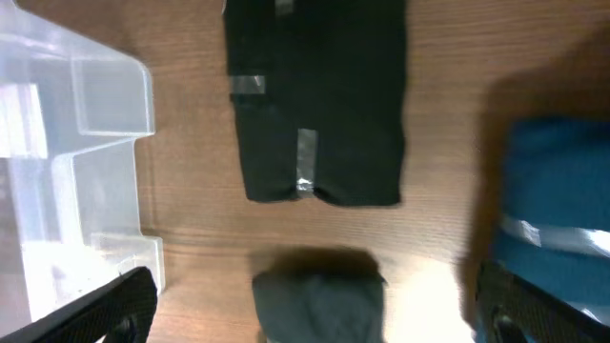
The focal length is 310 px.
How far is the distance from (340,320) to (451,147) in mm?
173

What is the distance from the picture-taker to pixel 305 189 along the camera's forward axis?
24.6 cm

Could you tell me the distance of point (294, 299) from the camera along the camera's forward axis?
0.269m

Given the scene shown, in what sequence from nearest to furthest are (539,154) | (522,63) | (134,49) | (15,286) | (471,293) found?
(471,293)
(539,154)
(522,63)
(134,49)
(15,286)

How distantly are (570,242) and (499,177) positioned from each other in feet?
0.218

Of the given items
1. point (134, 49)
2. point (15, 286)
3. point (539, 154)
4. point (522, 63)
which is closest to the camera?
point (539, 154)

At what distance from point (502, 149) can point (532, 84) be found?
5.3 cm

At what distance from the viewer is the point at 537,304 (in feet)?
0.219

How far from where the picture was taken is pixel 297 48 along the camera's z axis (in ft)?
0.699

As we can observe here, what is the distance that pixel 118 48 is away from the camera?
284 millimetres

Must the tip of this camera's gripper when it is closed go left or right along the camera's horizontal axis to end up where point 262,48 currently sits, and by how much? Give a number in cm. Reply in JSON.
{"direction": "left", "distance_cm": 2.8}

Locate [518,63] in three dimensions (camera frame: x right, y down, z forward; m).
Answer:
(0.167, -0.083, 0.236)

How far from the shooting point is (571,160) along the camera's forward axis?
7.77 inches

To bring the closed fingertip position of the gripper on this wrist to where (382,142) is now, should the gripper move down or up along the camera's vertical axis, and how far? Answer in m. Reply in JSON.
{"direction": "up", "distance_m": 0.055}

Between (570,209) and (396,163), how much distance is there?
113mm

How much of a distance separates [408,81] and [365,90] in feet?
0.194

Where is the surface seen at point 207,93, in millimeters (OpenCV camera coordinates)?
(-86, -69, 279)

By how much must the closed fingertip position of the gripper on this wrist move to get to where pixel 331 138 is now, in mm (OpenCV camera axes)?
(21, -58, 131)

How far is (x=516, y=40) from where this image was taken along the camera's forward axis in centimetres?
23.4

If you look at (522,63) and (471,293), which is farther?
(522,63)

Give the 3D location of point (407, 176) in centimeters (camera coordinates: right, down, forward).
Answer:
(9.0, 0.5, 26.3)

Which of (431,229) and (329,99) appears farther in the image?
(431,229)

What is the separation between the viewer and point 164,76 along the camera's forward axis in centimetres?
28.2

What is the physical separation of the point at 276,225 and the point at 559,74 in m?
0.258

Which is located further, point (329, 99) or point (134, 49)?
point (134, 49)

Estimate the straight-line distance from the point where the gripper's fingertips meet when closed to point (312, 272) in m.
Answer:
0.198

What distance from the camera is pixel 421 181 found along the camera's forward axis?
262 mm
